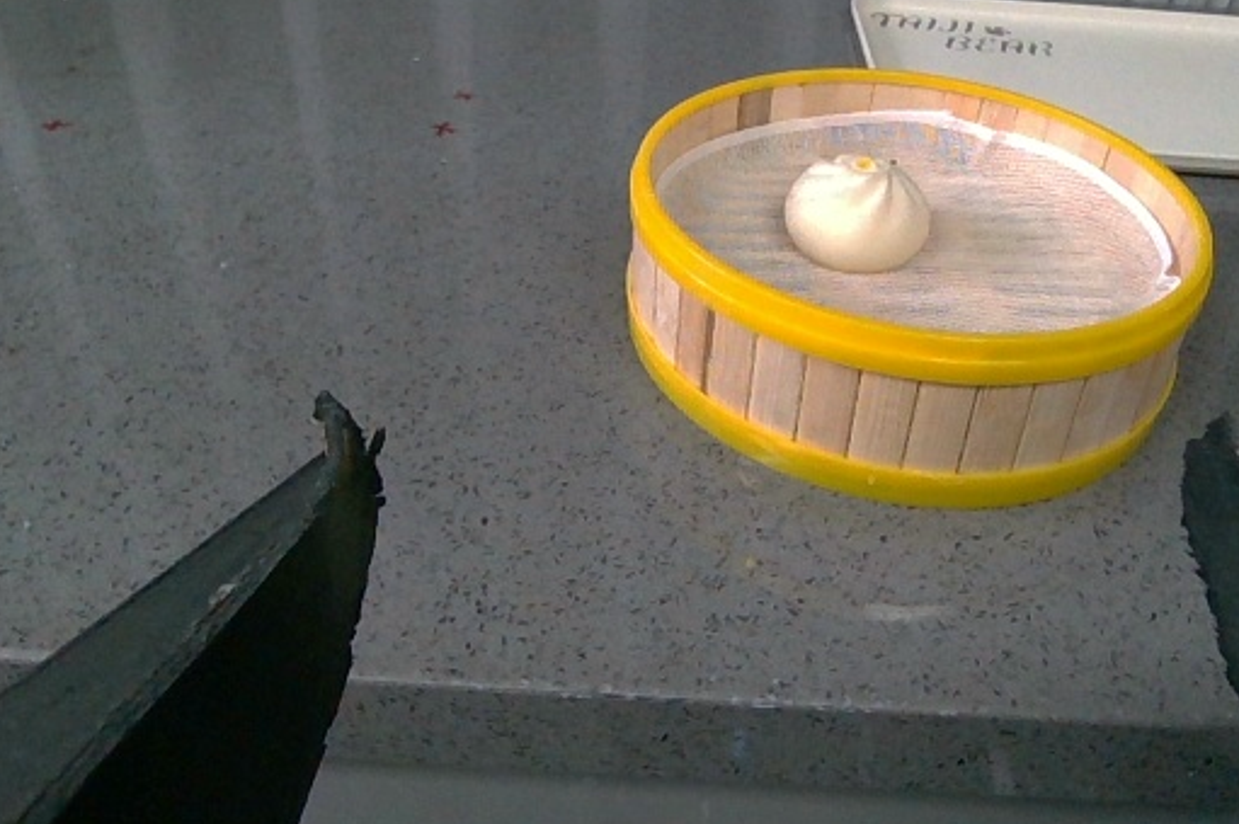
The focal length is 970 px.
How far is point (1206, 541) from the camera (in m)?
0.10
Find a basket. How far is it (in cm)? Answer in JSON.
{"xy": [920, 398], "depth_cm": 29.4}
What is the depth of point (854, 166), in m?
0.38
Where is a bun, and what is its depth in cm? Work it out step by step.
Location: (859, 214)
Endpoints: (784, 214), (929, 214)
Apparent size = 929 − 784 = 145 px
True size ≈ 5.7 cm
Depth = focal length × true size / apparent size = 970 × 5.7 / 145 = 38.1 cm
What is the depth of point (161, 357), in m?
0.36
